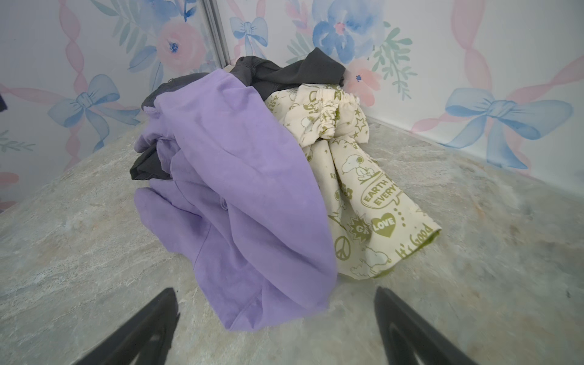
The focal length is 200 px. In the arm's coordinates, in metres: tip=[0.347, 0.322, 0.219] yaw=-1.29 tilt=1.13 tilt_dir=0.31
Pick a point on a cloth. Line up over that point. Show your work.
Cloth: pixel (380, 227)
Spot straight below the gripper: (287, 332)
Gap right in the image ≈ 0.119 m
Gap up in the image ≈ 0.093 m
Image right, in the arm's axes = (cos(yaw), sin(yaw)) = (cos(-1.29), sin(-1.29)) = (0.277, -0.961)
Image up, in the arm's axes = (-sin(yaw), cos(yaw)) = (0.961, 0.277)
Move = gap right × image right + gap up × image up = 0.119 × (0.277, -0.961) + 0.093 × (0.961, 0.277) = (0.122, -0.089) m
Target = tip + move = (0.347, 0.322) + (0.122, -0.089) = (0.469, 0.233) m
Distance to move = √(0.122² + (-0.089)²) = 0.151 m
Lined up already (within 0.02 m)? 0.151 ≥ 0.02, so no
